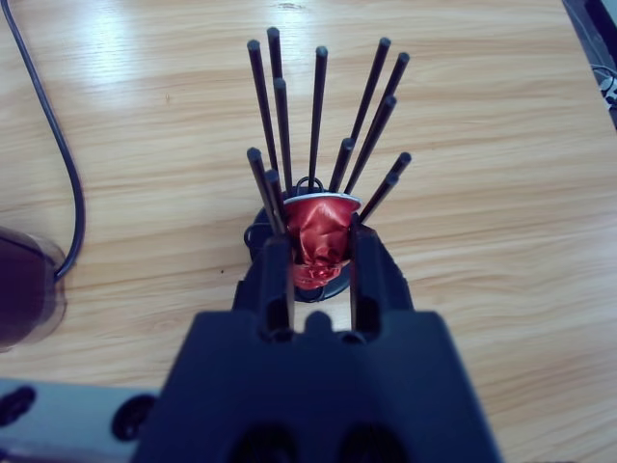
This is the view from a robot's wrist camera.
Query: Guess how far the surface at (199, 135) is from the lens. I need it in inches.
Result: 11.3
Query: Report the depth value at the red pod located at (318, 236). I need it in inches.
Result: 4.6
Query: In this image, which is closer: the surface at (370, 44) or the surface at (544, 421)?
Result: surface at (544, 421)
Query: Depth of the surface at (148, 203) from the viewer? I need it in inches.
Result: 10.6
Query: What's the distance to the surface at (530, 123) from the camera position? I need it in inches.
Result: 12.9
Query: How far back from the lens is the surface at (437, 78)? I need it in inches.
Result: 12.9
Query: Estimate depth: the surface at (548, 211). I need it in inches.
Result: 12.1
